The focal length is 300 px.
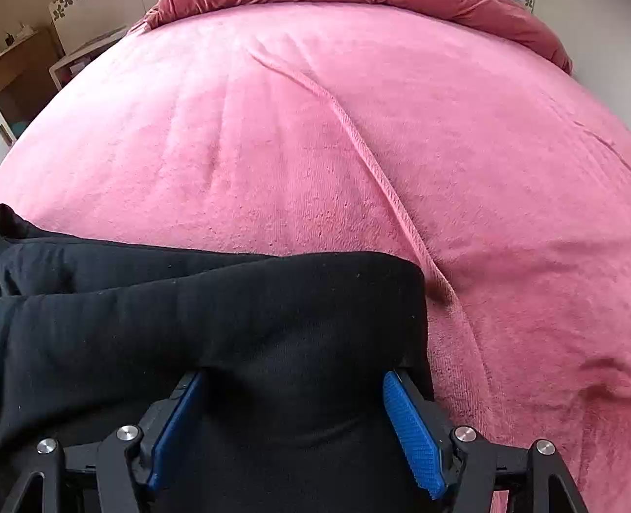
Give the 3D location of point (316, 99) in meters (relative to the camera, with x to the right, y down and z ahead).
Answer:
(0.003, -0.120, 0.208)

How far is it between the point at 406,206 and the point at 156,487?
0.152 meters

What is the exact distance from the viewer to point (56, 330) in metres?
0.091

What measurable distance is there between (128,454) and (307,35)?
0.451 meters

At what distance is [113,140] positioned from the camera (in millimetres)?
199

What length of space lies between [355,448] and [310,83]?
0.826 feet

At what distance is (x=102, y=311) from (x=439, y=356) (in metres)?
0.138

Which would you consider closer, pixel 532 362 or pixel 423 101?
pixel 532 362

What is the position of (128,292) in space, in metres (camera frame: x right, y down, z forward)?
(-0.074, 0.013, 0.104)

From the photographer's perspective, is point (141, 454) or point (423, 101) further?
point (423, 101)

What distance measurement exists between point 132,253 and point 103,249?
0.067 ft

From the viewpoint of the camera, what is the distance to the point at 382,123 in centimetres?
18.8

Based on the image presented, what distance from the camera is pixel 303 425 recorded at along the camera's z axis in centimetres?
9.7

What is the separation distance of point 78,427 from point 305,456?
0.105 metres

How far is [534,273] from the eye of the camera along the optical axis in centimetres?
13.2

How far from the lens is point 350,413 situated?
0.099 metres

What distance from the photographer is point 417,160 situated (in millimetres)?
168

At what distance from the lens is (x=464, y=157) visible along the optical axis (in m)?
0.174

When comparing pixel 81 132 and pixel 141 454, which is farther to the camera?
pixel 81 132

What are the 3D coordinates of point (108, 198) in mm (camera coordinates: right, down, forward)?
(-130, -42, 158)

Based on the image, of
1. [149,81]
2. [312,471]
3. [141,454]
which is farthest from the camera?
[149,81]

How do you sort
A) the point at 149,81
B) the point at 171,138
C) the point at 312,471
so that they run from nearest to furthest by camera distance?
the point at 312,471
the point at 171,138
the point at 149,81

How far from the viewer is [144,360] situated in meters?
0.097
